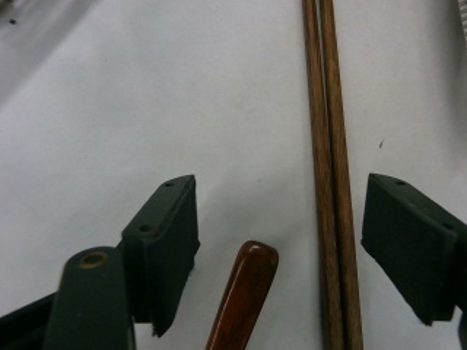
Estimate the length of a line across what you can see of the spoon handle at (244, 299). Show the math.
True span ~ 1.6 cm
Edges: (223, 292), (262, 306)
Span in the image = sqrt((262 - 223)**2 + (306 - 292)**2) = 41 px
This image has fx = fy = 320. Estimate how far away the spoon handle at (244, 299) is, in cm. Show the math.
Distance = focal length * true span / span in the image = 320 * 1.6 / 41 = 12.5 cm
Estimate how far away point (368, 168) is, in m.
0.13
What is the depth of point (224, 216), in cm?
12.7
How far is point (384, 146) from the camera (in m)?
0.13
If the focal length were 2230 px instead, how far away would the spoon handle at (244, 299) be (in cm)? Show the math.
Distance = focal length * true span / span in the image = 2230 * 1.6 / 41 = 87.0 cm
